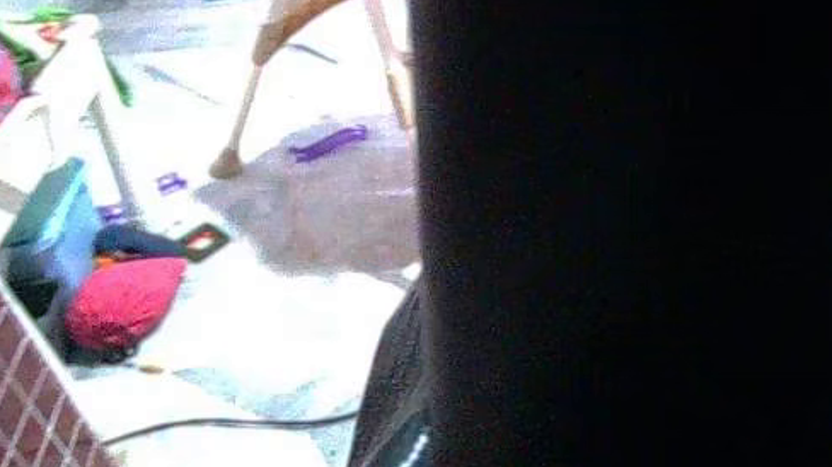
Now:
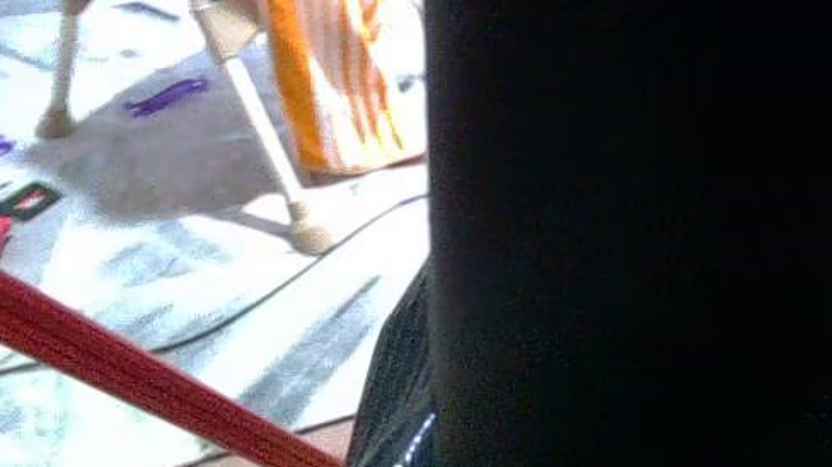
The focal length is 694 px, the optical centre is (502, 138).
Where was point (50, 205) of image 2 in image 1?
[219, 248]
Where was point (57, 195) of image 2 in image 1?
[225, 238]
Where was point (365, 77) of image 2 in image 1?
hidden
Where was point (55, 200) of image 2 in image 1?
[223, 243]
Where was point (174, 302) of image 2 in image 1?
[337, 368]
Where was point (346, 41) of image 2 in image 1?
hidden
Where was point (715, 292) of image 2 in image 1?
on the gripper
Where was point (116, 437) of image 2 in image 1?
out of view
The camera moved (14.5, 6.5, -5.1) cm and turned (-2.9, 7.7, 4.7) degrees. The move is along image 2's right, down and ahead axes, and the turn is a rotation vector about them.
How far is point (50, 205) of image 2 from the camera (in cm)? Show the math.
In image 1: (219, 248)
Lens distortion: small
With the camera's turn undone = (219, 248) rotated by (2.9, -7.7, -4.7) degrees = (116, 246)
Disparity in x = 116 − 50 = 66 px
Pixels from centre = 116 − 502 = -386 px
Depth = (focal length × move right − pixels from centre × move ahead) / disparity = (694 × 14.5 − (-386) × (-5.1)) / 66 = (10063 − 1968.6) / 66 = 8094.4 / 66 = 122.6 cm
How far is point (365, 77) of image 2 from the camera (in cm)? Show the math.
In image 1: hidden, so can't triangulate
Estimated depth ≈ 121.2 cm
